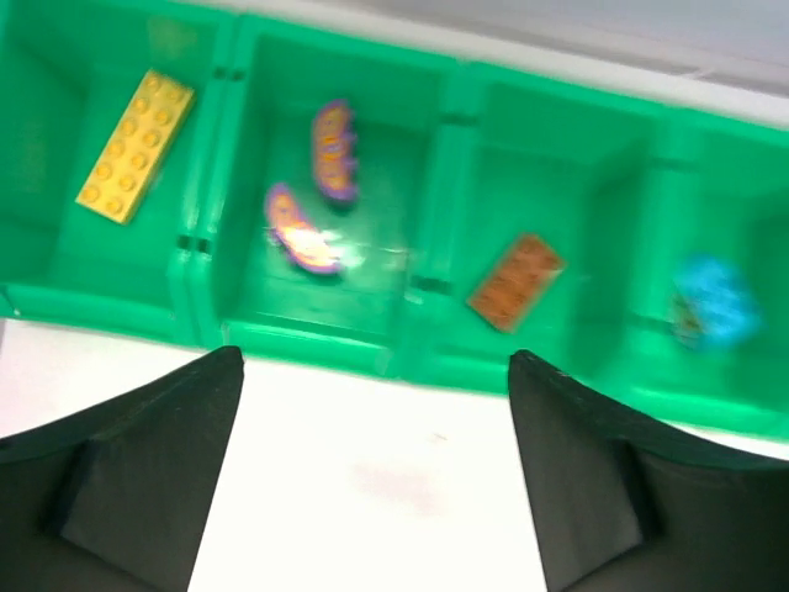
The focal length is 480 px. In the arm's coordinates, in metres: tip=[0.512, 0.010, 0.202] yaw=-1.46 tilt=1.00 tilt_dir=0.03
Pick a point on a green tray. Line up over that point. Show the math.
Green tray: at (307, 339)
Spot straight below the gripper: (353, 359)
Offset right in the image ≈ -0.027 m
Offset up in the image ≈ 0.011 m
Image right, in the arm's axes = (cos(yaw), sin(yaw)) = (cos(-1.46), sin(-1.46)) = (0.111, -0.994)
Image up, in the arm's axes = (-sin(yaw), cos(yaw)) = (0.994, 0.111)
Move = offset right × image right + offset up × image up = -0.027 × (0.111, -0.994) + 0.011 × (0.994, 0.111) = (0.008, 0.028) m
Target = tip + move = (0.512, 0.010) + (0.008, 0.028) = (0.520, 0.038) m
Distance to move = √(0.008² + 0.028²) = 0.029 m
Lined up before moving (within 0.02 m)? 0.029 ≥ 0.02, so no
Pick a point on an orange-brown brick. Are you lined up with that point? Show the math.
Orange-brown brick: at (514, 281)
Spot straight below the gripper: (353, 359)
Offset right in the image ≈ 0.107 m
Offset up in the image ≈ 0.051 m
Image right, in the arm's axes = (cos(yaw), sin(yaw)) = (cos(-1.46), sin(-1.46)) = (0.111, -0.994)
Image up, in the arm's axes = (-sin(yaw), cos(yaw)) = (0.994, 0.111)
Move = offset right × image right + offset up × image up = 0.107 × (0.111, -0.994) + 0.051 × (0.994, 0.111) = (0.063, -0.101) m
Target = tip + move = (0.512, 0.010) + (0.063, -0.101) = (0.575, -0.091) m
Distance to move = √(0.063² + (-0.101)²) = 0.119 m
Lined up (within 0.02 m)? 0.119 ≥ 0.02, so no
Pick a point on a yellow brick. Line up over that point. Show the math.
Yellow brick: at (136, 143)
Spot straight below the gripper: (353, 359)
Offset right in the image ≈ -0.138 m
Offset up in the image ≈ 0.133 m
Image right, in the arm's axes = (cos(yaw), sin(yaw)) = (cos(-1.46), sin(-1.46)) = (0.111, -0.994)
Image up, in the arm's axes = (-sin(yaw), cos(yaw)) = (0.994, 0.111)
Move = offset right × image right + offset up × image up = -0.138 × (0.111, -0.994) + 0.133 × (0.994, 0.111) = (0.117, 0.152) m
Target = tip + move = (0.512, 0.010) + (0.117, 0.152) = (0.629, 0.162) m
Distance to move = √(0.117² + 0.152²) = 0.192 m
Lined up before moving (within 0.02 m)? 0.192 ≥ 0.02, so no
